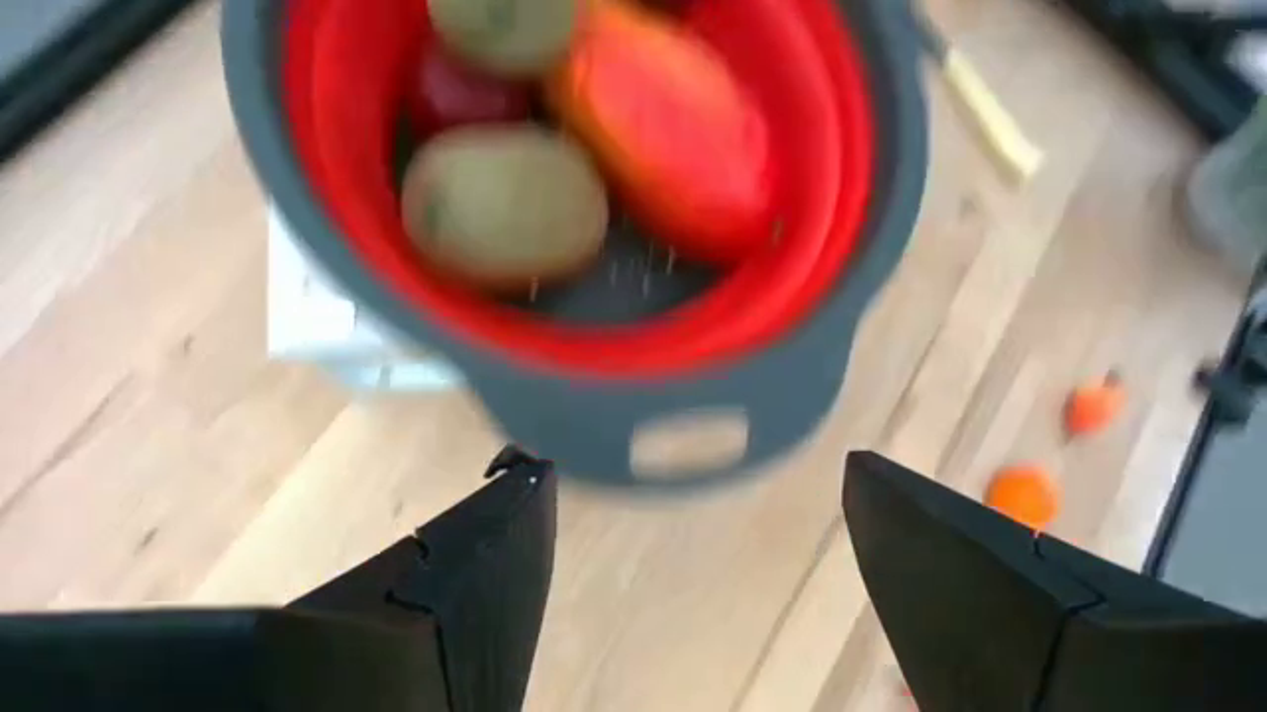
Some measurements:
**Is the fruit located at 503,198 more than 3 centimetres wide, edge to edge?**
Yes

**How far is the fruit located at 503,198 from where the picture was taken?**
Roughly 18.0 centimetres

